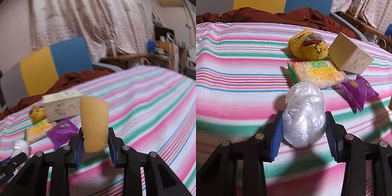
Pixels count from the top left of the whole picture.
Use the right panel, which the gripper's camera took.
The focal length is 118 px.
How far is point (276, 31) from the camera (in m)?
0.282
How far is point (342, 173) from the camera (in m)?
0.095
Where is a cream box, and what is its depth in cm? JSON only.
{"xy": [350, 56], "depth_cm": 18.6}
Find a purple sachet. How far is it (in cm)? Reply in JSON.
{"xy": [359, 92], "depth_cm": 17.0}
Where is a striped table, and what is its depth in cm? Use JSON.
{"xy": [228, 83], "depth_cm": 13.4}
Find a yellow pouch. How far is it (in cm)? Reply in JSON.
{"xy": [308, 47], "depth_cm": 18.1}
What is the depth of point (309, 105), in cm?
10.6
